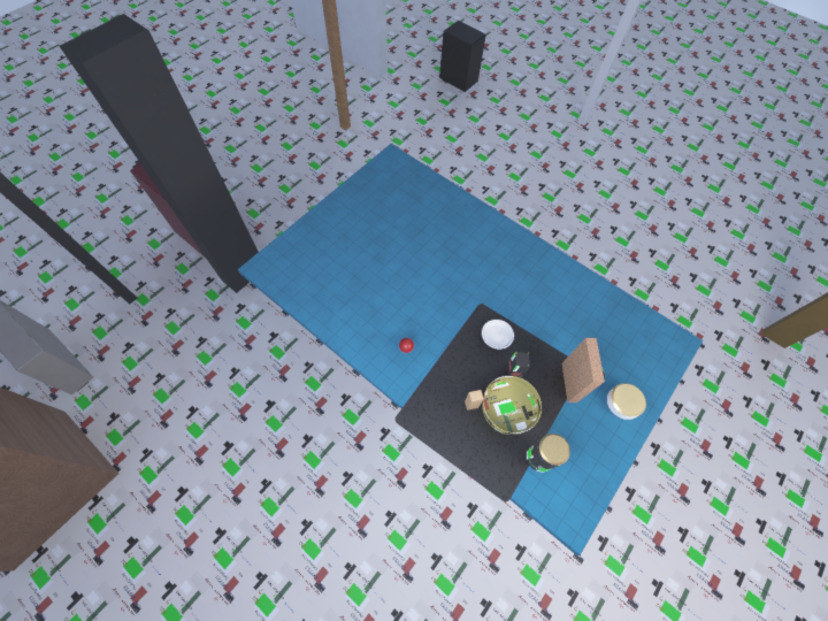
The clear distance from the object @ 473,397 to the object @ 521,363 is 10 cm.
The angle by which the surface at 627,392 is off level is 0°.
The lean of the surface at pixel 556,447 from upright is 90°.
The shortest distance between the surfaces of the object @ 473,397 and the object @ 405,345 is 19 cm.
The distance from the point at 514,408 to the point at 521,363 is 12 cm.
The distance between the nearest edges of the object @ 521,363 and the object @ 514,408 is 1 cm.
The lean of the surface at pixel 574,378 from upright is 0°.
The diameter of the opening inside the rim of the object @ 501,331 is 8 cm.
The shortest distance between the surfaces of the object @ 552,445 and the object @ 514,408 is 3 cm.
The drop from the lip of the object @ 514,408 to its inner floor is 4 cm.
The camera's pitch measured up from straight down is 27°.
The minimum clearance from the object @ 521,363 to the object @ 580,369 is 11 cm.
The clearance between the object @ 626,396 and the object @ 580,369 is 8 cm.
